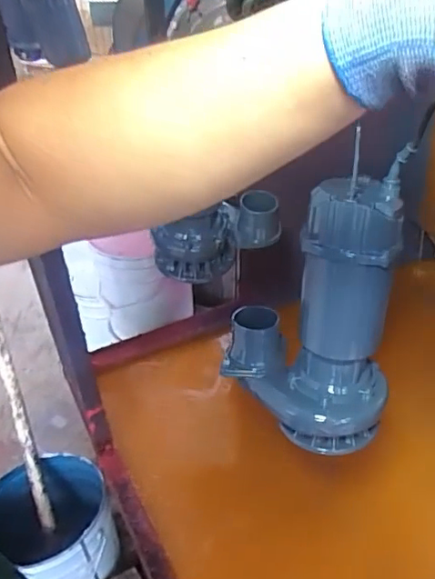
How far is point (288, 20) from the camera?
25.2 cm

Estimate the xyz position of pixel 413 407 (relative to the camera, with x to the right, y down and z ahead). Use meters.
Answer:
(0.614, 0.369, 1.526)

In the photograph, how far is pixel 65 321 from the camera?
110.7 cm

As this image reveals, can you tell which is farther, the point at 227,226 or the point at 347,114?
the point at 227,226

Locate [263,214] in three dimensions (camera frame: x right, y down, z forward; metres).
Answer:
(0.096, -0.142, 0.998)

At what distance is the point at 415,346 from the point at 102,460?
1.015 metres

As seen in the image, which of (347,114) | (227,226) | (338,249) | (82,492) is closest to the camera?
(347,114)

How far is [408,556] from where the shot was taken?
109.2cm

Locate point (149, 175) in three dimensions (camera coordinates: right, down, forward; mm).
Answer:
(-35, -65, 316)

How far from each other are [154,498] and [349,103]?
1233mm

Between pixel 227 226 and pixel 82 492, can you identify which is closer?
pixel 227 226

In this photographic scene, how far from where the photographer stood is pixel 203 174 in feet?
1.027

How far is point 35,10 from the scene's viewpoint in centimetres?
168.3

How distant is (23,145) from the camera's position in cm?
33.1

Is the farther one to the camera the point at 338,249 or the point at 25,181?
the point at 338,249

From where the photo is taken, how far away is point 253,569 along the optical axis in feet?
3.905

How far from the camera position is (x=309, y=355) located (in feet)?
2.432

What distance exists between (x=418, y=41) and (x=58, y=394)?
1.995 m

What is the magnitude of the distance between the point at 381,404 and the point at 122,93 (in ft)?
1.932

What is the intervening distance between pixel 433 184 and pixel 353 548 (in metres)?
0.986

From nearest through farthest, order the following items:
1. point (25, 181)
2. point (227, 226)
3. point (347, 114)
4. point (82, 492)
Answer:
point (347, 114) → point (25, 181) → point (227, 226) → point (82, 492)

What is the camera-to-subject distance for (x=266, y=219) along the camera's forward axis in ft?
3.299

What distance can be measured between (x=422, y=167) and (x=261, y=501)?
100.1 centimetres
